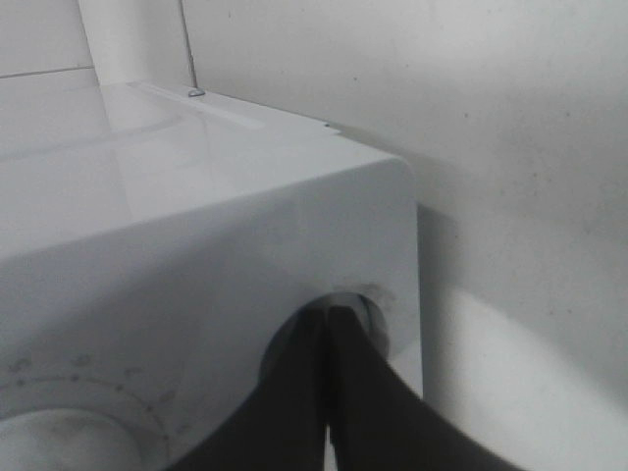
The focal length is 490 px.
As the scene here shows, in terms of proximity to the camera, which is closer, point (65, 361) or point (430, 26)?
point (65, 361)

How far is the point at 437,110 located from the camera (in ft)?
0.416

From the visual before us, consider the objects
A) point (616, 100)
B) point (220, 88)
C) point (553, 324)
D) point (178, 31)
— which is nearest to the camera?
point (616, 100)

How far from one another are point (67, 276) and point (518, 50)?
0.096 meters

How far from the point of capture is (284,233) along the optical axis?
0.100 meters

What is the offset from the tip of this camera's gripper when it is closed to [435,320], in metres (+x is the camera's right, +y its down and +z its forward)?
(0.036, 0.000, 0.027)

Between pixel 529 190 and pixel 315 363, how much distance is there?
59mm

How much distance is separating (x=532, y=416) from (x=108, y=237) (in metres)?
0.105

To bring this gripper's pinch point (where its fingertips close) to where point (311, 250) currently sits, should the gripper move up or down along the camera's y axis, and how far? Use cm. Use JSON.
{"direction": "up", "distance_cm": 2.4}

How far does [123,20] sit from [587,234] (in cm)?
49.9

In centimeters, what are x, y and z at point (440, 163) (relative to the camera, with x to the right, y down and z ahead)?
(3.3, -1.4, 13.0)

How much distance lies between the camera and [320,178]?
10.5 cm

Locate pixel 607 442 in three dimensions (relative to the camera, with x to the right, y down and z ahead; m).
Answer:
(0.061, 0.046, 0.102)

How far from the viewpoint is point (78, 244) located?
0.083m

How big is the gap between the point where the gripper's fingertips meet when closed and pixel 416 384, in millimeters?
32

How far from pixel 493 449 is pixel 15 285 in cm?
12.3

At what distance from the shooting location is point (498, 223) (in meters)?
0.116

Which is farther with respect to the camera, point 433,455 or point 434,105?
point 434,105

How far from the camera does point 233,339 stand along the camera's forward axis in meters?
0.100

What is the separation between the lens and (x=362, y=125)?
6.27 inches

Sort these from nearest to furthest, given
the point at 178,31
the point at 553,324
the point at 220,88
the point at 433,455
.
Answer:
the point at 433,455 → the point at 553,324 → the point at 220,88 → the point at 178,31

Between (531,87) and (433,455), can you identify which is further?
(531,87)

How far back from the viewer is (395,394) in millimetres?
78

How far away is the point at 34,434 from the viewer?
0.268 ft

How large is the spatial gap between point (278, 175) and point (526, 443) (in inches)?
3.56

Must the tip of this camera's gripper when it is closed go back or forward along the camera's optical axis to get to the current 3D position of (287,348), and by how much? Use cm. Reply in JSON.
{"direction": "back", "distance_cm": 2.5}

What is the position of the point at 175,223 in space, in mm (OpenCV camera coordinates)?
(-26, 1, 91)
